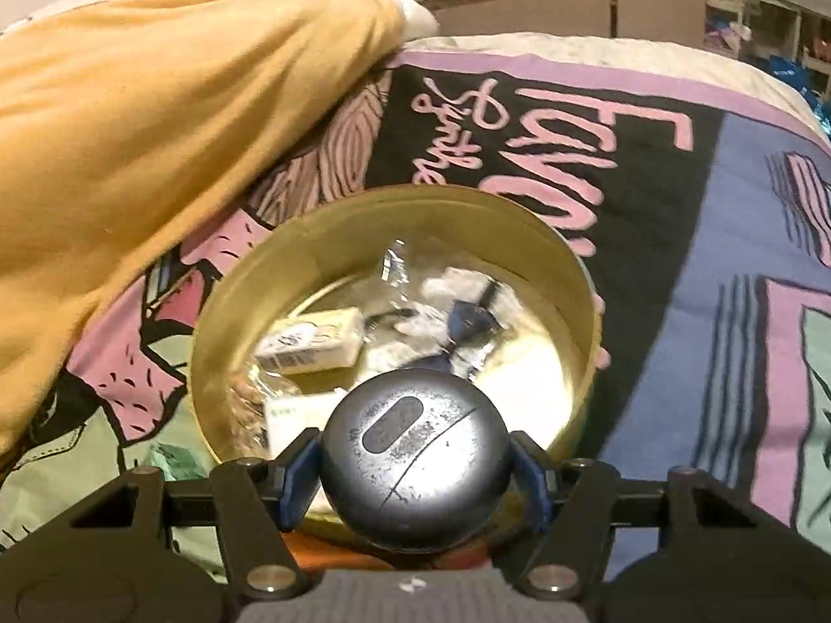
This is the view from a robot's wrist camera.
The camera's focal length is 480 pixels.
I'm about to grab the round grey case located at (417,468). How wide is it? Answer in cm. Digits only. 5.1
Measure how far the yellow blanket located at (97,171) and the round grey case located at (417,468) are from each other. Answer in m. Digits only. 0.469
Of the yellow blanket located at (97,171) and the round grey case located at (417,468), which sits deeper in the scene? yellow blanket
